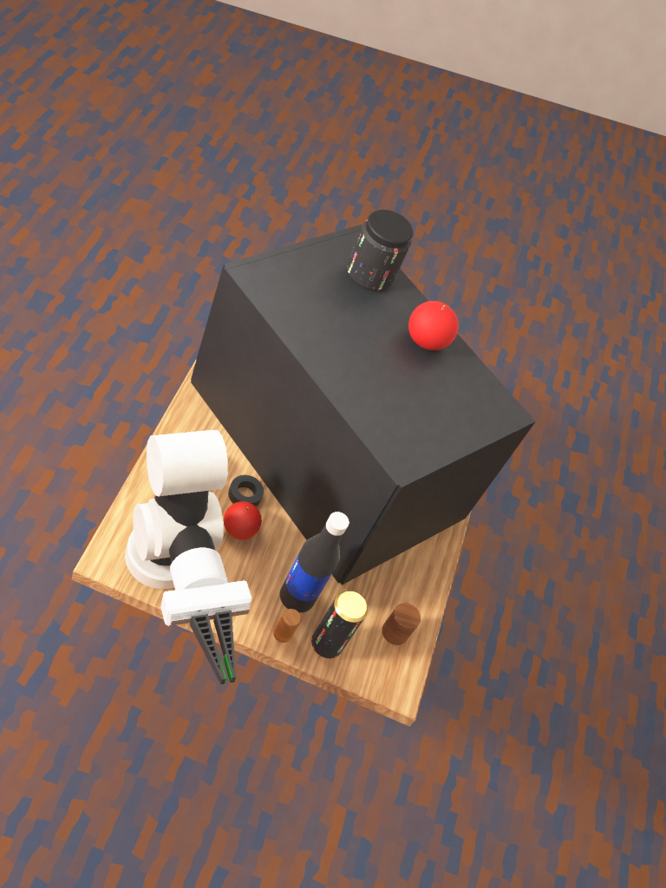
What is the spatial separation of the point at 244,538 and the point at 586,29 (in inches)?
126.62

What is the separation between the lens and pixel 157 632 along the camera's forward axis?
7.726ft

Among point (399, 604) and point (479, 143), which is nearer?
point (399, 604)

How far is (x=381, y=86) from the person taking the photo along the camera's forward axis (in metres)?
4.005

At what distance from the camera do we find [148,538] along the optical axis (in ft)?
4.902

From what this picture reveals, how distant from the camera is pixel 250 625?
62.82 inches

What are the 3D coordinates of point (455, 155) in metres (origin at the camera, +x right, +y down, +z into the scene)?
(0.466, -1.094, 3.869)

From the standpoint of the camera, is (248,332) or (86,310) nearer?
(248,332)

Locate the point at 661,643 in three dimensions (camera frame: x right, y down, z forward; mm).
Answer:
(890, 540, 2765)

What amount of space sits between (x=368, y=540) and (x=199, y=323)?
1.544 meters

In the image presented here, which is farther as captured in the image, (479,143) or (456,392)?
(479,143)

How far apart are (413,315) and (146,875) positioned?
1249 millimetres

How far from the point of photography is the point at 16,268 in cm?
289.1

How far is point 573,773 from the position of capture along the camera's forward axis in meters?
2.451

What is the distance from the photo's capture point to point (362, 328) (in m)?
1.642

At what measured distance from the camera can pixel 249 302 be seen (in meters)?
1.609

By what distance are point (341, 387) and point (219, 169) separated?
2.077 meters
